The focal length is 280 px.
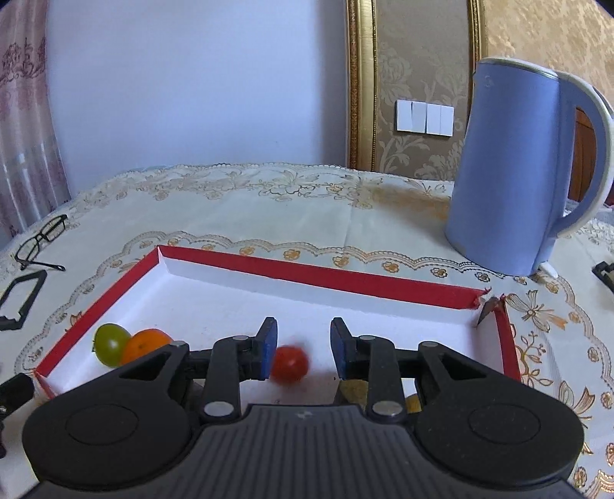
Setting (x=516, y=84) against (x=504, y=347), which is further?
(x=516, y=84)

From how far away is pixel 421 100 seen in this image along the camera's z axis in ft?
2.17

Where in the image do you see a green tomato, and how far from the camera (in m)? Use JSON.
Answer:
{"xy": [111, 342], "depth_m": 0.173}

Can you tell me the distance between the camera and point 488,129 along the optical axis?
0.750 feet

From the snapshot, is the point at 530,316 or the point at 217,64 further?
the point at 217,64

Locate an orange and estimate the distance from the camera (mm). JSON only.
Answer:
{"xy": [144, 344], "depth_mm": 166}

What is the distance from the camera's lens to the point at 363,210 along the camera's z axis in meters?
0.40

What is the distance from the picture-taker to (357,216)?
383mm

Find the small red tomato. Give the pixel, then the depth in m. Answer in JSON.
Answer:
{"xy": [290, 365], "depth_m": 0.172}

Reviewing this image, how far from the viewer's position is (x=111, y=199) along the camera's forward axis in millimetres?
509

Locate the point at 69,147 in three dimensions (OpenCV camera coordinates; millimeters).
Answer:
(-1000, -466, 865)

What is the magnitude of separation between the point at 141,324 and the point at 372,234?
272 mm

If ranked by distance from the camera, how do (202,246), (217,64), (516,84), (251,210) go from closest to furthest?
1. (516,84)
2. (202,246)
3. (251,210)
4. (217,64)

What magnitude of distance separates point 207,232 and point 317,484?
0.35 meters

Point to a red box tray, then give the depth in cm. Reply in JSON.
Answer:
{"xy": [307, 275], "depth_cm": 23.6}

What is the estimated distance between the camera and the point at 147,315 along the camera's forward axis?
23.5 centimetres

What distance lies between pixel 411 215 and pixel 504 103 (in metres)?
0.21

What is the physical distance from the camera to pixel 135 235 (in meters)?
0.37

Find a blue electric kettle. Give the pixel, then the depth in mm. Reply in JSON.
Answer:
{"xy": [518, 173], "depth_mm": 216}

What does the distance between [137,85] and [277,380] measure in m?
1.04

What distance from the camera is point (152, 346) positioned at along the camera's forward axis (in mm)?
166

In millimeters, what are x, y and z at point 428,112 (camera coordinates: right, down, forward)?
(346, -399, 670)
